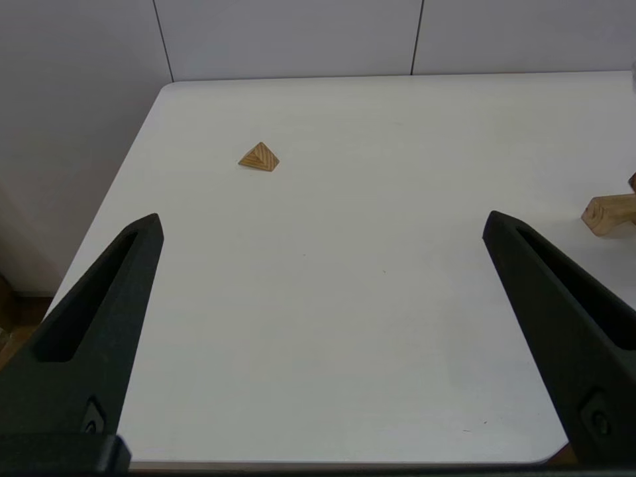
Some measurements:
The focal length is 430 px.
**Question:** Work out how far the small tan wedge at pixel [258, 157] is from the camera's viewpoint.
A) 95.7 inches
B) 9.8 inches
C) 20.9 inches
D) 44.7 inches
**Answer:** C

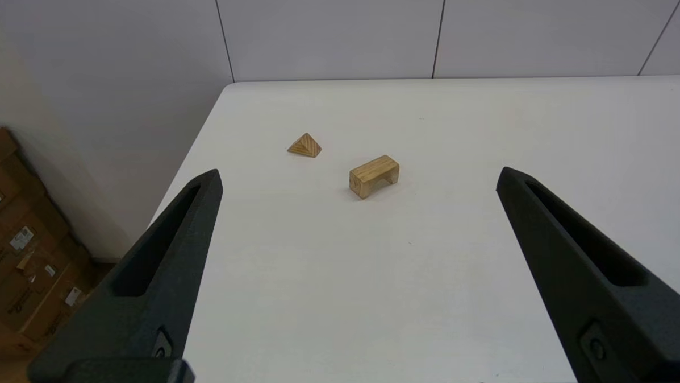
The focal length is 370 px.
**Question:** Work out how far the wedge at pixel [305, 146] is from the camera's viewpoint.
A) 13.9 inches
B) 9.1 inches
C) 21.3 inches
**Answer:** C

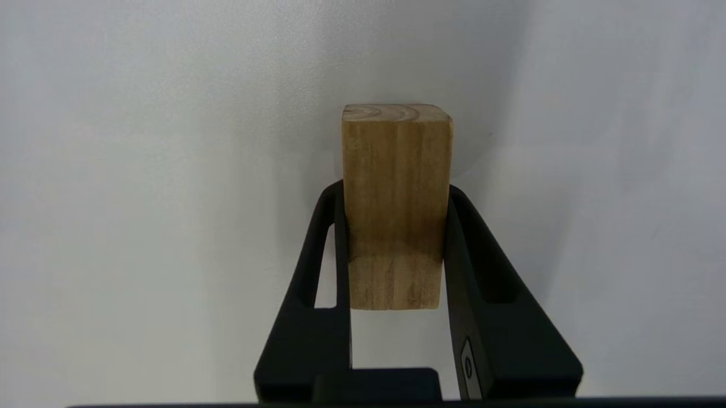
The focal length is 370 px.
**Question:** Work out how far the point at [545, 231] is from the camera's viewpoint.
A) 5.2 inches
B) 3.4 inches
C) 2.3 inches
**Answer:** A

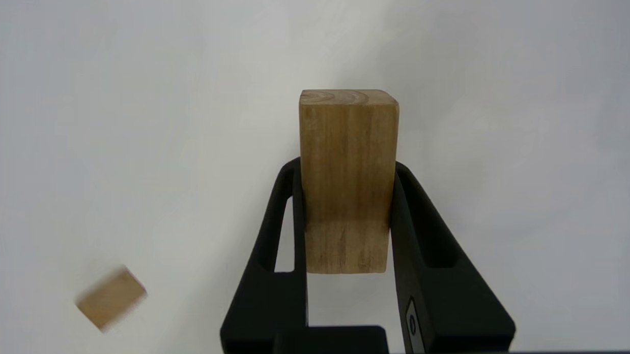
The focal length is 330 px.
**Question:** Work out how far the point at [220, 290] is from the camera's viewpoint.
A) 9.0 inches
B) 3.3 inches
C) 5.5 inches
D) 2.0 inches
**Answer:** A

